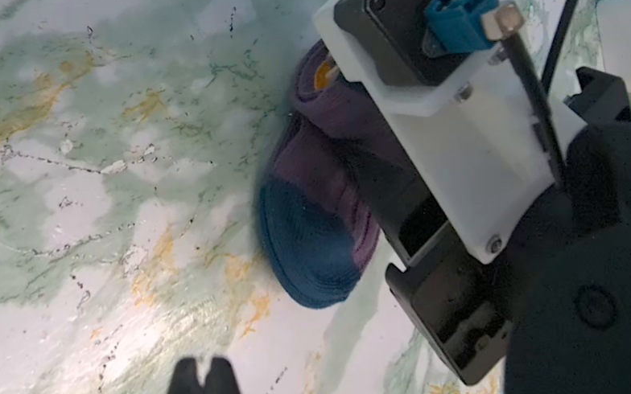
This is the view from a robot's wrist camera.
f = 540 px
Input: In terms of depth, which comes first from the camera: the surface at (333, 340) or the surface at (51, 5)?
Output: The surface at (51, 5).
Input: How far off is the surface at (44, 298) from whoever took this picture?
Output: Approximately 19.4 cm.
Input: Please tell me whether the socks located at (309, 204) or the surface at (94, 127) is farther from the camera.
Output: The socks located at (309, 204).
